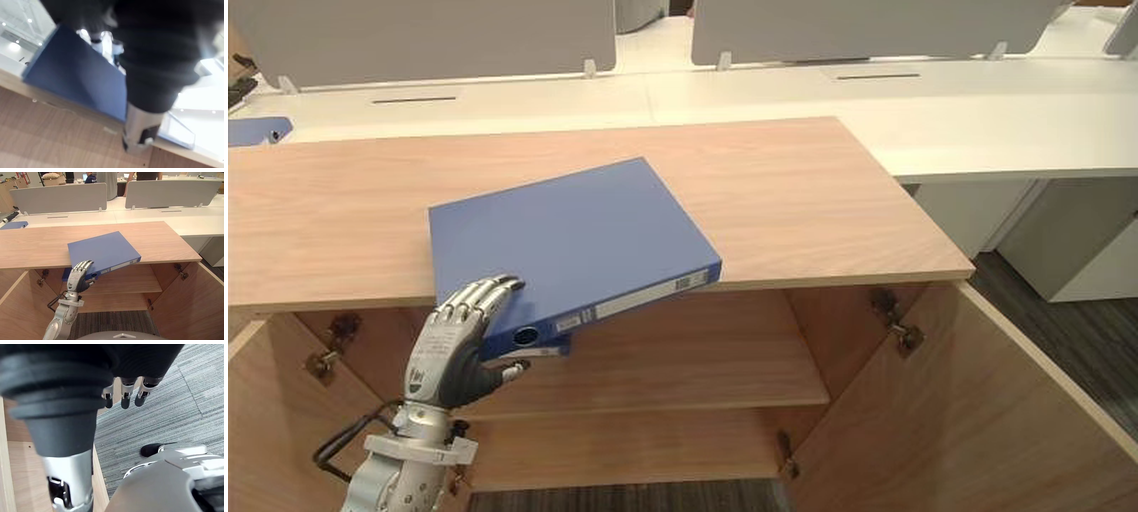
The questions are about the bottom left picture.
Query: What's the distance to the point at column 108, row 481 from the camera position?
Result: 625 millimetres
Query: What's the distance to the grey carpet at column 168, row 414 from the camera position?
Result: 546 millimetres
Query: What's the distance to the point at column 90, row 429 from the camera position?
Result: 65 millimetres
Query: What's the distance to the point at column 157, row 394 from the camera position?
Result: 575 millimetres
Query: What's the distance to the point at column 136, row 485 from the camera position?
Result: 117 millimetres
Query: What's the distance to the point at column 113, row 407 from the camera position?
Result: 669 millimetres
